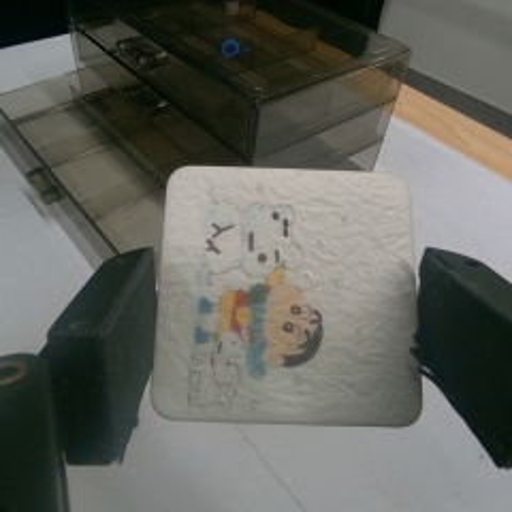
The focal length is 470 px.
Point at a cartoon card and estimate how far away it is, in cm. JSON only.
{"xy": [286, 323], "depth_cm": 9.4}
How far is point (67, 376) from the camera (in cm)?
6.9
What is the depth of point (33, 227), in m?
0.309
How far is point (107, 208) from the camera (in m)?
0.323
